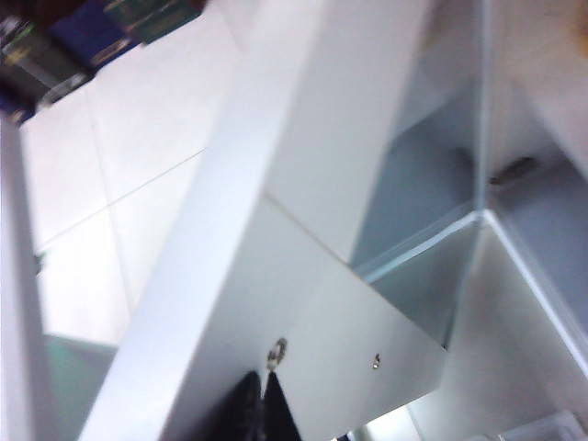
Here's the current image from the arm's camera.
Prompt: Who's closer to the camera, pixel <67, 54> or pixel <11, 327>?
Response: pixel <11, 327>

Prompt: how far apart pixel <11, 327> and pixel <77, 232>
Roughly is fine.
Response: 98cm

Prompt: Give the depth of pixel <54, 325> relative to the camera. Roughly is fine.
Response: 116cm

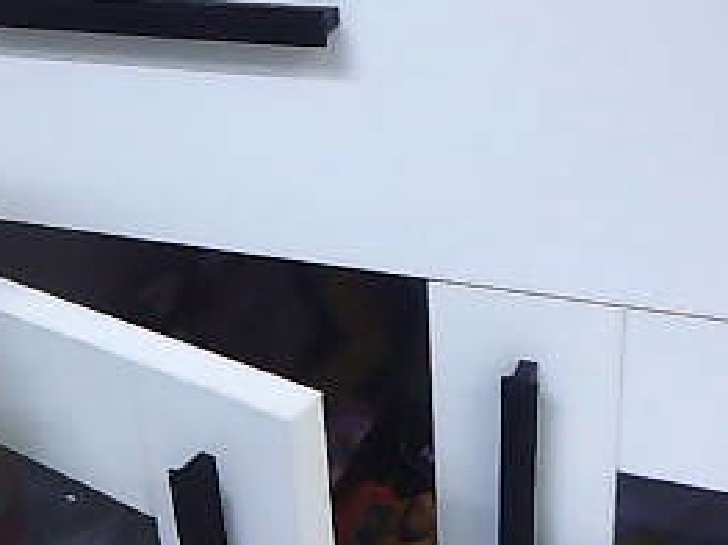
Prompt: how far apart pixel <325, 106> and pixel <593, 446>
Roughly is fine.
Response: 16cm

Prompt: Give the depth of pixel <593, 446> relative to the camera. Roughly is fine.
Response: 46cm

